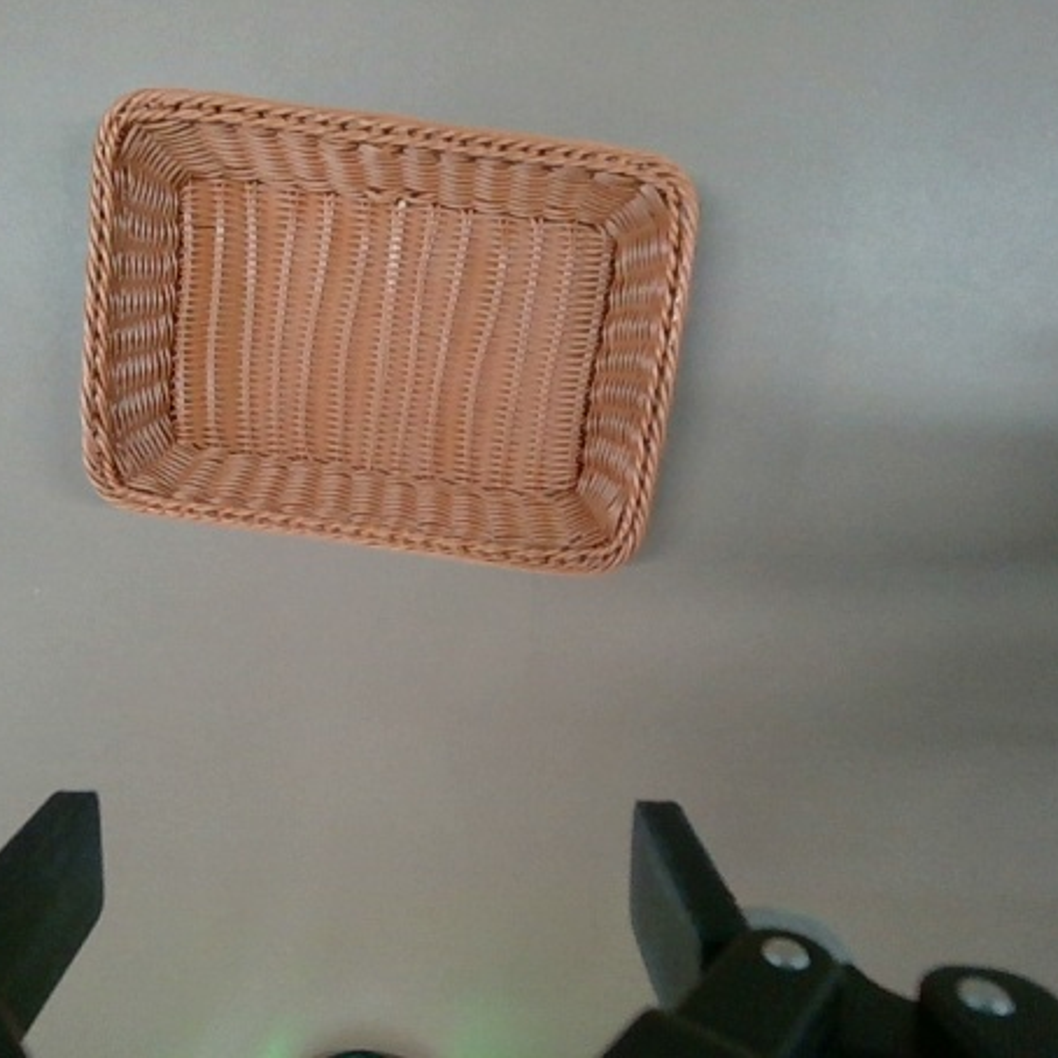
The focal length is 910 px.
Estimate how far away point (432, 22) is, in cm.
52.8
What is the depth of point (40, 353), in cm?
57.8
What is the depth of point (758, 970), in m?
0.10
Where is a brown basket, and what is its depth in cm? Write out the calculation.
Location: (374, 329)
Endpoints: (88, 292), (675, 371)
Size in the image = √((675 − 88)² + (371 − 292)²) = 592 px
Real size ≈ 33.8 cm
Depth = focal length × real size / size in the image = 910 × 33.8 / 592 = 52.0 cm
